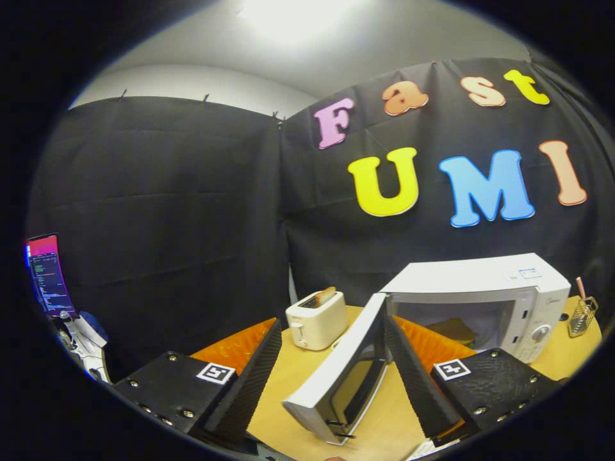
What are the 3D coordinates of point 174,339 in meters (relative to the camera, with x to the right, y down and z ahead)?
(-0.590, 0.509, 0.641)

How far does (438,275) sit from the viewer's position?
1.309ft

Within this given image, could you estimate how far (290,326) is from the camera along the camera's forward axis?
1.786 feet

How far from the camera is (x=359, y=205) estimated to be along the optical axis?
0.881 meters

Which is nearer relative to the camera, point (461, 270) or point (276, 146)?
point (461, 270)

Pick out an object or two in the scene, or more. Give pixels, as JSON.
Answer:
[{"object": "white microwave door", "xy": [340, 372]}]

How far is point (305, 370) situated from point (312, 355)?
80 mm

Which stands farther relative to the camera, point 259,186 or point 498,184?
point 259,186

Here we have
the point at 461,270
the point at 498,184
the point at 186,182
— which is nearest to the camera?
the point at 461,270

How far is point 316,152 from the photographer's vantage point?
103.2 centimetres

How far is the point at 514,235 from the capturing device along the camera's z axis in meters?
0.462

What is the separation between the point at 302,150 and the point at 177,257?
0.876 meters

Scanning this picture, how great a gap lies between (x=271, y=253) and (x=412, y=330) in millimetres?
978

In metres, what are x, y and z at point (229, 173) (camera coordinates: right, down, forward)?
(-0.388, -0.316, 0.944)

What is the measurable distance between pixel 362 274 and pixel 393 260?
0.163 metres

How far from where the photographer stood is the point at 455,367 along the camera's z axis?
0.182 feet

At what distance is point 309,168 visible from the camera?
1.059 m

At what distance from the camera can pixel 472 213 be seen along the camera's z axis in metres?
0.575
